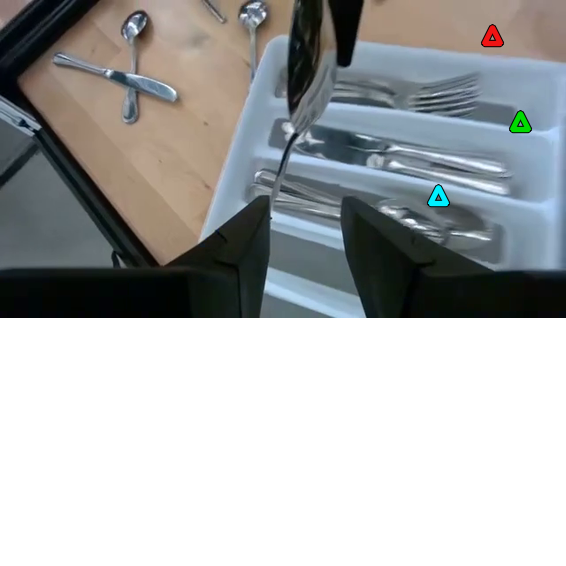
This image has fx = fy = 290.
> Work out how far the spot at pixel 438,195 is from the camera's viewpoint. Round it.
Roughly 0.24 meters
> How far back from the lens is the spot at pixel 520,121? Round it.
Roughly 0.27 meters
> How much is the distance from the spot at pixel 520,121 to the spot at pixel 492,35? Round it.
Roughly 0.10 meters
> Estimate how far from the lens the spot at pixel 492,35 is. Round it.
Roughly 0.30 meters
